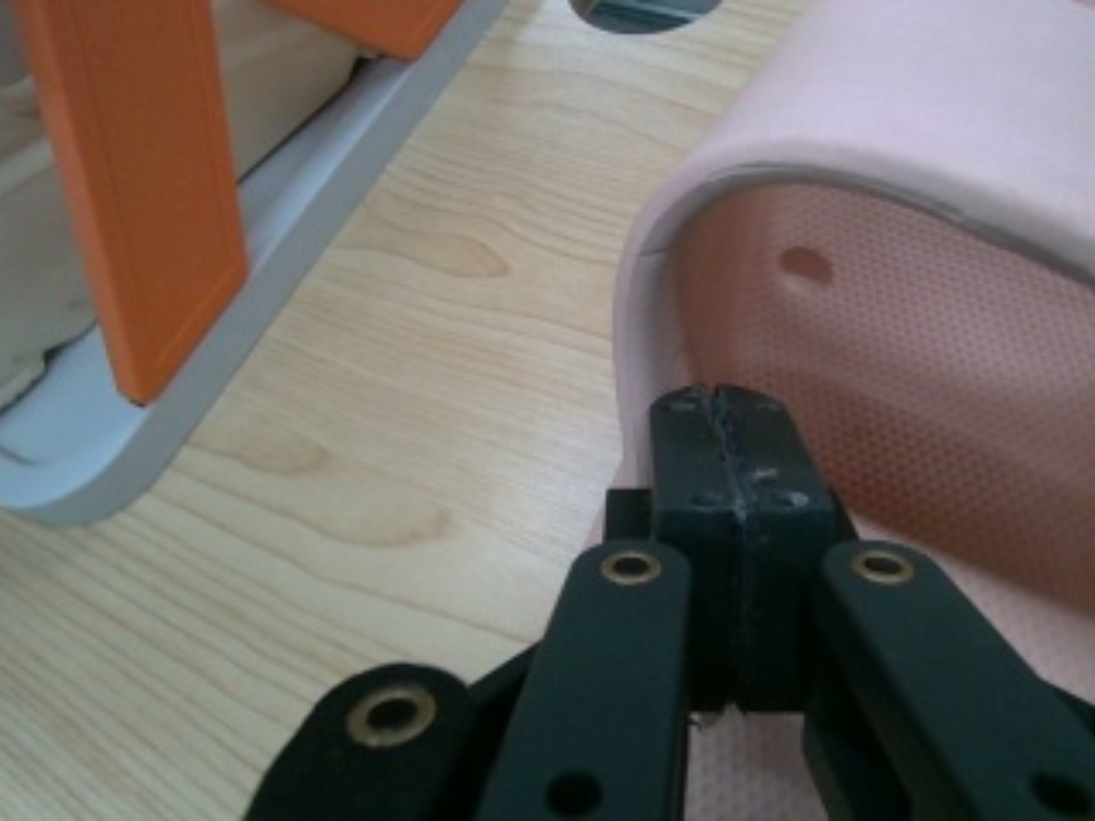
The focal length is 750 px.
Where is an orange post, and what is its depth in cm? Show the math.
Pixel: (121, 53)
Edges: (68, 205), (231, 164)
Span in the image = √((231 - 68)² + (205 - 164)²) = 168 px
True span ≈ 3.0 cm
Depth = focal length × true span / span in the image = 750 × 3.0 / 168 = 13.4 cm
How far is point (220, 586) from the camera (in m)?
0.152
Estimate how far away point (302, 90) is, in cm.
18.7
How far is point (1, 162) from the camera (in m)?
0.144
